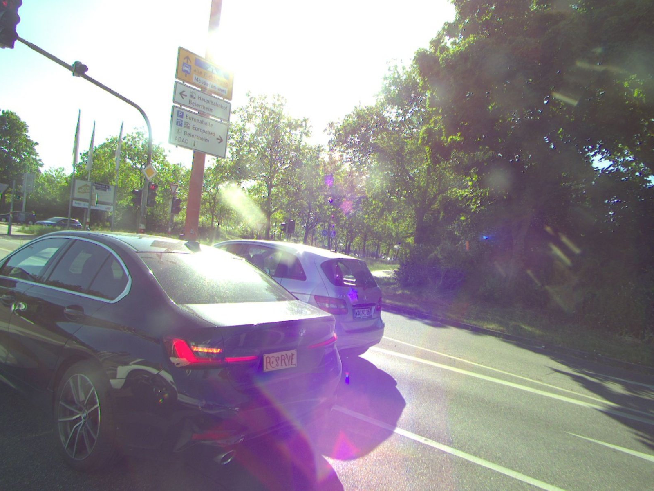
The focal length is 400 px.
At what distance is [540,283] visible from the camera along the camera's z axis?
44.1ft

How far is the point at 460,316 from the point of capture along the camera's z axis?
12.2 metres

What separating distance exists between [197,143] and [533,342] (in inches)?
445

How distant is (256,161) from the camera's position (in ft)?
131

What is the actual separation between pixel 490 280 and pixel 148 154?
3492 centimetres

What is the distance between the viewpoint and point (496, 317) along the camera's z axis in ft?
40.9

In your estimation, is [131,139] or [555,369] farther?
[131,139]

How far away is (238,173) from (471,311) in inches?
957

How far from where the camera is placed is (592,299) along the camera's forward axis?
11814 mm

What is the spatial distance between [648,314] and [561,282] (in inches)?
102

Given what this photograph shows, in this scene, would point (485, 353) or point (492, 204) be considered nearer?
point (485, 353)

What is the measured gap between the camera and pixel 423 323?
11.4 metres

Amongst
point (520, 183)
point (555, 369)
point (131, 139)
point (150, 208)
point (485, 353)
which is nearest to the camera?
point (555, 369)

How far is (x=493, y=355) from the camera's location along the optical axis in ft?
26.4

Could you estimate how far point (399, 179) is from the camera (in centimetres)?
2988

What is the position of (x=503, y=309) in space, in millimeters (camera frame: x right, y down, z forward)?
(5825, 2035, 13137)

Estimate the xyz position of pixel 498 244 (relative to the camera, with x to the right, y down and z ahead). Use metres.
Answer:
(6.90, -0.05, 16.08)

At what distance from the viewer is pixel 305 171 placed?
33.4 metres

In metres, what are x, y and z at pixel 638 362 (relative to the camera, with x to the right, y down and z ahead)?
(6.71, 2.42, 8.51)

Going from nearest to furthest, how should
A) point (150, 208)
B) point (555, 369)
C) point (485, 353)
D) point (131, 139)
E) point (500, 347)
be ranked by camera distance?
point (555, 369) → point (485, 353) → point (500, 347) → point (150, 208) → point (131, 139)

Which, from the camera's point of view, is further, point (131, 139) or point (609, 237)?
point (131, 139)

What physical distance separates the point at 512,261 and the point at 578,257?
2587 mm

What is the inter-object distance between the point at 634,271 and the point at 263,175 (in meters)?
30.9
